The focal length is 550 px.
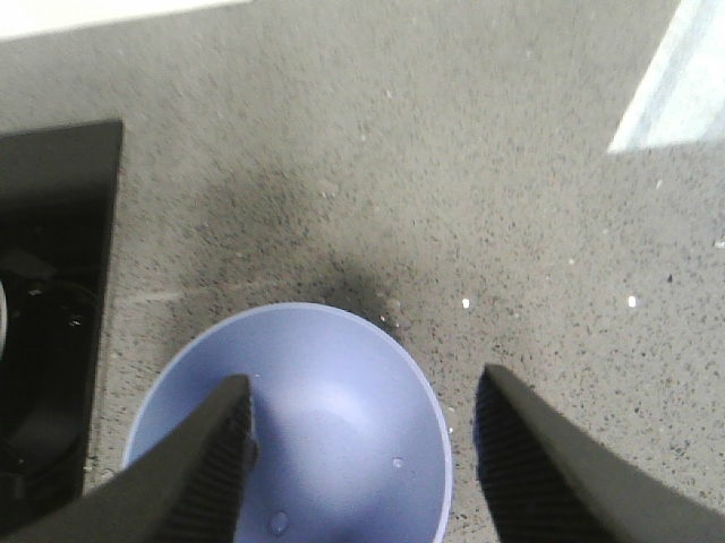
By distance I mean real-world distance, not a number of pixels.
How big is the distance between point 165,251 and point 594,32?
1.135ft

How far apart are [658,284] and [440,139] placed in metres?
0.167

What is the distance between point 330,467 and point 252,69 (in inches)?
11.92

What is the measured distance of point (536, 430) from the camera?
3.40 inches

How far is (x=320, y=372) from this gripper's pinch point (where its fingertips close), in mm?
191

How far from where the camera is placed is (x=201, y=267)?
1.219ft

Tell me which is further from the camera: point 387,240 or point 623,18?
point 623,18

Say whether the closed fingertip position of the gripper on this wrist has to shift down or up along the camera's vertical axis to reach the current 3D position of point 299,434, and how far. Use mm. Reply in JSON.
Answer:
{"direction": "down", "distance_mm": 65}

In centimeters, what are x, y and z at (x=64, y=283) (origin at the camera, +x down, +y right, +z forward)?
(1.6, -20.3, 37.4)

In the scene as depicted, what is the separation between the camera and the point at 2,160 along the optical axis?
1.384ft

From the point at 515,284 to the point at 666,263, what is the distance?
0.089m

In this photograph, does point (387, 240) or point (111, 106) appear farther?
point (111, 106)

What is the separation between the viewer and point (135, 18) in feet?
1.549

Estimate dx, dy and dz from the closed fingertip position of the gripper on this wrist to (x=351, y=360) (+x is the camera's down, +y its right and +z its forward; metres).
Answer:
(0.020, -0.009, 0.168)

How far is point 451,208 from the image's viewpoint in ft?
1.205

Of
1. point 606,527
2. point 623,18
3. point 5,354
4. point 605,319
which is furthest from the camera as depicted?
point 623,18

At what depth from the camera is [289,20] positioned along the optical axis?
45.1 cm

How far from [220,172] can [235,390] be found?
321mm

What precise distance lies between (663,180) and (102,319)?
0.373 meters

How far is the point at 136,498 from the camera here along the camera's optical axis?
0.233ft

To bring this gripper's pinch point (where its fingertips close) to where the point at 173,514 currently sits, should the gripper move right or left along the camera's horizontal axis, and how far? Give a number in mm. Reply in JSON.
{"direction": "left", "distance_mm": 25}

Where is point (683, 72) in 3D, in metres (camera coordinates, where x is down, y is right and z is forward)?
(-0.130, 0.220, 0.388)

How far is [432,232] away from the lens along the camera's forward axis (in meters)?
0.362

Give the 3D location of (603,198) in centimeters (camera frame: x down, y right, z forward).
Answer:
(-3.9, 15.1, 35.7)

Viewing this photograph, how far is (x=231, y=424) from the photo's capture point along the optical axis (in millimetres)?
97

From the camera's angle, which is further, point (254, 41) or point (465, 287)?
point (254, 41)

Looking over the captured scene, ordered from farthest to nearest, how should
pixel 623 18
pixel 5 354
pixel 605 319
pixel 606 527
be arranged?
pixel 623 18
pixel 5 354
pixel 605 319
pixel 606 527
